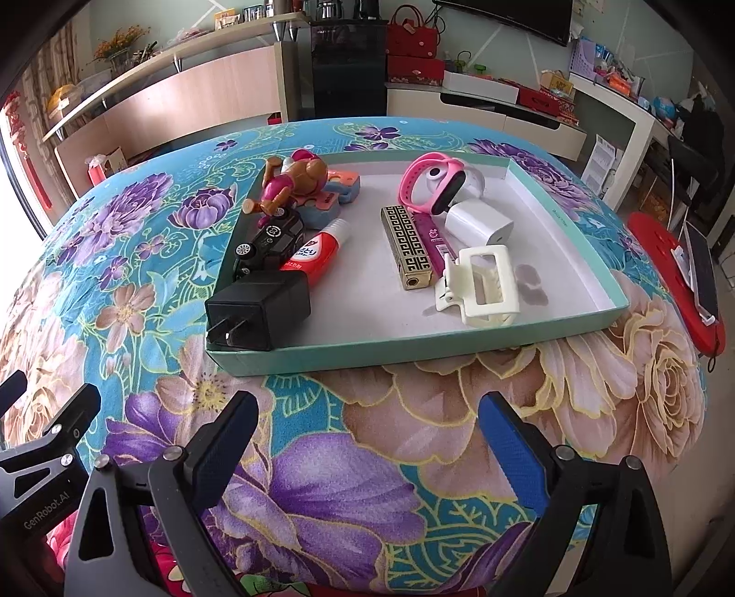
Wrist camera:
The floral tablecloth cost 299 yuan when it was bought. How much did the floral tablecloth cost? 299 yuan
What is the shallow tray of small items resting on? The tray is on a table covered with a floral tablecloth.
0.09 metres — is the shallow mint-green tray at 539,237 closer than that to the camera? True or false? False
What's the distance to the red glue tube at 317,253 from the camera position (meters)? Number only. 0.184
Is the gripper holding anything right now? No, nothing
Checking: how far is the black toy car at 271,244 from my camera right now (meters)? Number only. 0.181
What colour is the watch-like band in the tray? Pink
